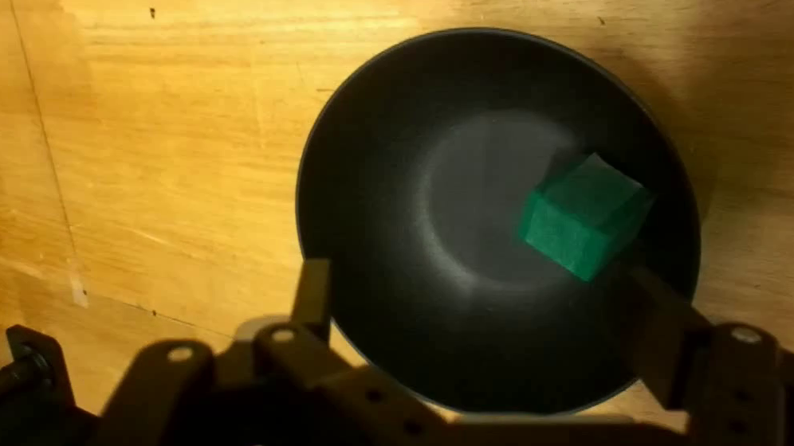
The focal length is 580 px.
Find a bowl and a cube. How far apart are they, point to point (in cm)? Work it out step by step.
Bowl: at (372, 178), depth ~ 30.1 cm
Cube: at (585, 217), depth ~ 22.2 cm
Gap across the image ~ 8.4 cm
Depth gap = 30.1 - 22.2 = 7.9 cm
Straight-line distance = sqrt(gap across the image**2 + depth gap**2) = sqrt(8.4**2 + 7.9**2) = 11.5 cm
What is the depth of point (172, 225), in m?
0.43
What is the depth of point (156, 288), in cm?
46.5
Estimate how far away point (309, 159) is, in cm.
27.3
